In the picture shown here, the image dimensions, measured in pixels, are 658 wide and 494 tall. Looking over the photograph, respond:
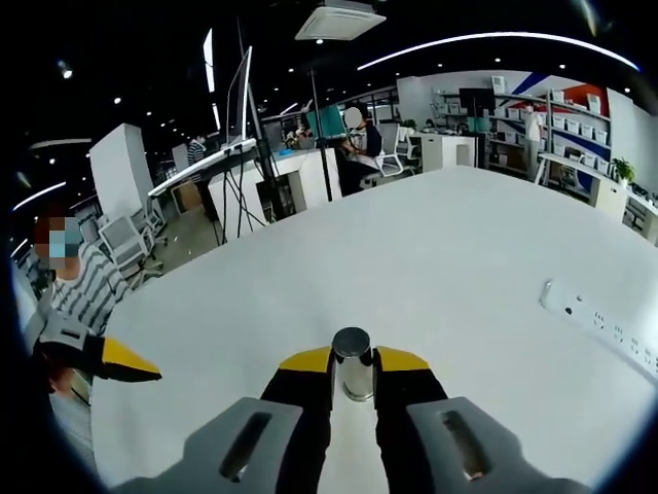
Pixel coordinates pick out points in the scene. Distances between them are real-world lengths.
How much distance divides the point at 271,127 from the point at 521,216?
4.994 m

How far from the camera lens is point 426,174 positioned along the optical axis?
62.6 centimetres

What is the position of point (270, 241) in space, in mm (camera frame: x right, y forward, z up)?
(-124, 362, 19)

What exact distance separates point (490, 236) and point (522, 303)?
14.3 cm

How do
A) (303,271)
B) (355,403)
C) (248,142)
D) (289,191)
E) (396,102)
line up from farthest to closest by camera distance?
1. (396,102)
2. (289,191)
3. (248,142)
4. (303,271)
5. (355,403)

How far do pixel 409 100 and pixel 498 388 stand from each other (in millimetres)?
6338

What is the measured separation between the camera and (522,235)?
0.265 m

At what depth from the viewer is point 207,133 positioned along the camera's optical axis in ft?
11.432

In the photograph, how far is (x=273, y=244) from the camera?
0.348m

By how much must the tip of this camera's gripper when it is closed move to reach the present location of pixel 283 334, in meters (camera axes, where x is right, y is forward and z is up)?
(-0.060, 0.063, -0.016)

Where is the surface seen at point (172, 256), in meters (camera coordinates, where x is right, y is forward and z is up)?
(-2.241, 2.213, -0.059)

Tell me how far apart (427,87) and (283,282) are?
610.4 cm

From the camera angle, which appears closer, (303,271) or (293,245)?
(303,271)

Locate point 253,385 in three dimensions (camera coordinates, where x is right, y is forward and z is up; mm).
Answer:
(-73, 143, -109)

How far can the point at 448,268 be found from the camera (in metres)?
0.235

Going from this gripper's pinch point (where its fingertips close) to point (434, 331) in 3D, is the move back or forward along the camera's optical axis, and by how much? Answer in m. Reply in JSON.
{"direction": "forward", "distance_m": 0.042}

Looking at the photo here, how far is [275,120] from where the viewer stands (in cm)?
403.4

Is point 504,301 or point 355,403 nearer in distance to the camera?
point 355,403

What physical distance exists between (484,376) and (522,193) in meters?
0.553

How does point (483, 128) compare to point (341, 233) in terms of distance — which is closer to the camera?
point (341, 233)

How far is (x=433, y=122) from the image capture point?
449.3 cm

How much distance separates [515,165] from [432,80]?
2.900 metres

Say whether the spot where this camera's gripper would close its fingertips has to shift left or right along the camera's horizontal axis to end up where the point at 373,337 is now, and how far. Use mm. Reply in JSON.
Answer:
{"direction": "right", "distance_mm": 22}

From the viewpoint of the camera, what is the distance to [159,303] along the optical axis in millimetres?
246

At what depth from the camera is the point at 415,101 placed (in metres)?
4.492

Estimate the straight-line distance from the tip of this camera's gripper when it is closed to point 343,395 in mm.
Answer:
42

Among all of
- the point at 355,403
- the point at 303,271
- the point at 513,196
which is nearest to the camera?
the point at 355,403
